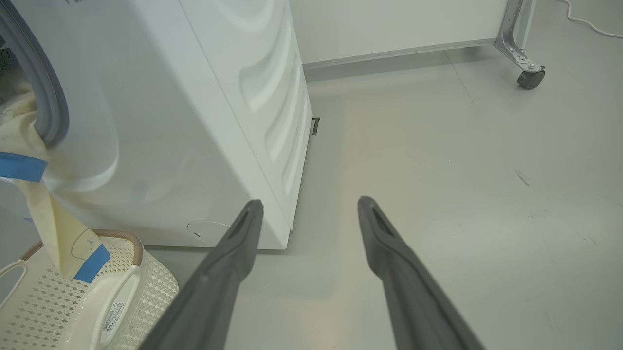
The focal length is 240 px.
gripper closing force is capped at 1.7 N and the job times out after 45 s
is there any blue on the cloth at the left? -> yes, the pale yellow cloth has blue patches on it.
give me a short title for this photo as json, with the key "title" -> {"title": "gripper beside a white laundry machine and a basket"}
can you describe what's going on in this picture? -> a gripper with two dark fingers is pointed down at a smooth pale grey floor. on the left there's a white front-loading machine with pale yellow cloth hanging out of its round opening, above a cream basket. further back there's a white panel on a metal stand with a wheeled foot.
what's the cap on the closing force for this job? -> 1.7 N
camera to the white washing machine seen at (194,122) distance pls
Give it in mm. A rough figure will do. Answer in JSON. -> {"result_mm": 227}
